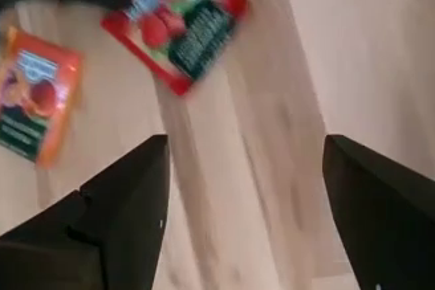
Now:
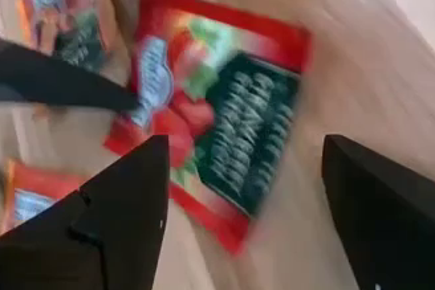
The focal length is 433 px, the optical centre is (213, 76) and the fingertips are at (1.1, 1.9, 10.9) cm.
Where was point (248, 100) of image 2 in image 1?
[207, 24]
